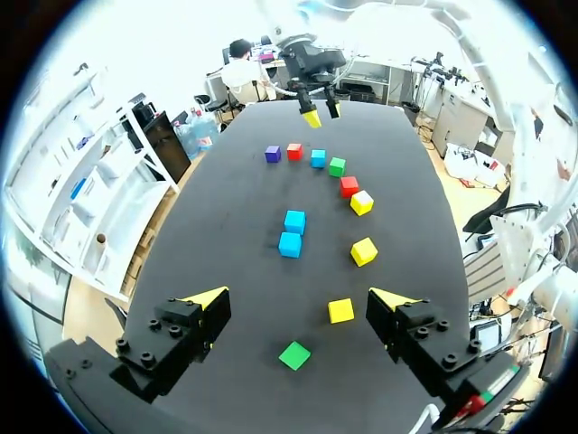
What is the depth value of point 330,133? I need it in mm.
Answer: 523 millimetres
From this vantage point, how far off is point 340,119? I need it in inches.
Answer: 22.5 inches
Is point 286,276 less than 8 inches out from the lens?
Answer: no
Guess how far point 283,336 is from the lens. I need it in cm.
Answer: 24.7 centimetres
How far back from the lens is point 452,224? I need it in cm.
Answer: 31.5 centimetres
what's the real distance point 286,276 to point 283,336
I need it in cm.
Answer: 10.0 centimetres
